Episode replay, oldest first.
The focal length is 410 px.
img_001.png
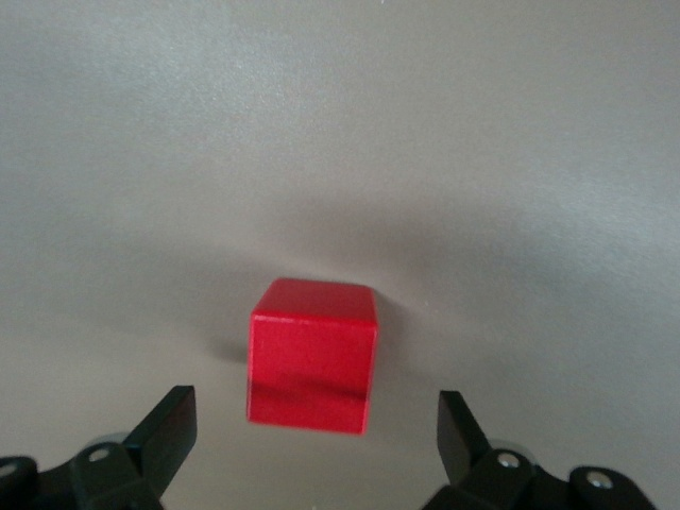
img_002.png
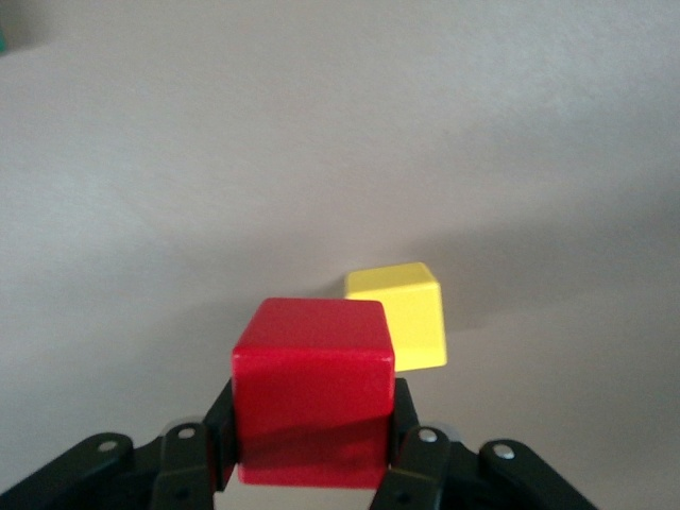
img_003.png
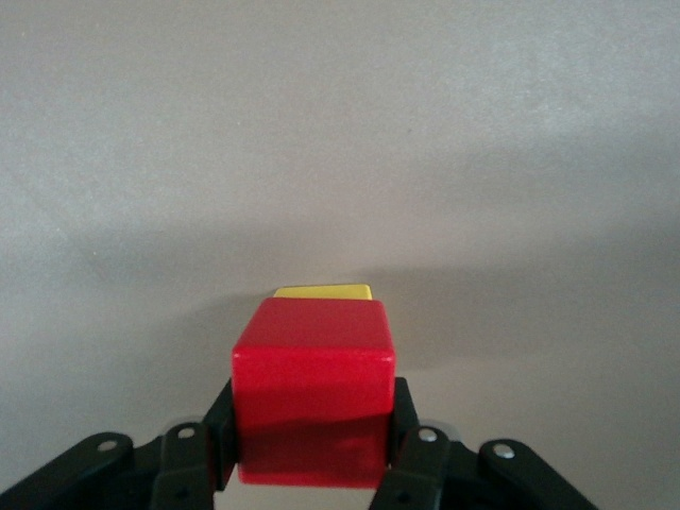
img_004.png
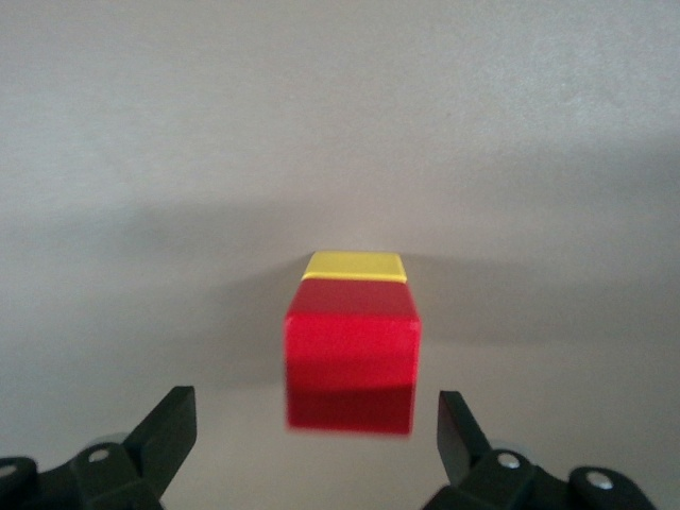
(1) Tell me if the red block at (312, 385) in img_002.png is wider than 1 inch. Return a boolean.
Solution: True
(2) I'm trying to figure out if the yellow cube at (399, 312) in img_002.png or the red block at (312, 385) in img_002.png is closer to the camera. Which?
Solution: The red block, by the look of it.
